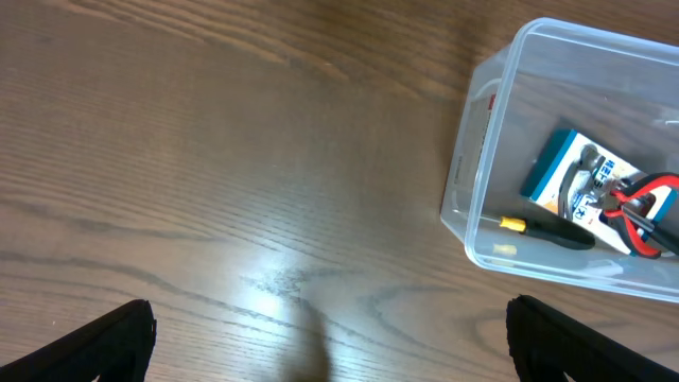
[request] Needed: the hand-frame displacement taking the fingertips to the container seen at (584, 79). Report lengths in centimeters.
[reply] 23.9 centimeters to the right; 2.3 centimeters up; 28.2 centimeters forward
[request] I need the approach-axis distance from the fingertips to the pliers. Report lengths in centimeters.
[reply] 20.6 centimeters
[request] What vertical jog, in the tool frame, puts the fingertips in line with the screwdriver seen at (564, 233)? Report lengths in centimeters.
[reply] 12.5 centimeters down
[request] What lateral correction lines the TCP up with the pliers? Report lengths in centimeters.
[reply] 26.5 centimeters to the right
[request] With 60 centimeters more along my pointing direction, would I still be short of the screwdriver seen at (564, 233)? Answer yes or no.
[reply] no
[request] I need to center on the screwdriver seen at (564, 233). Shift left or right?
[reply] right
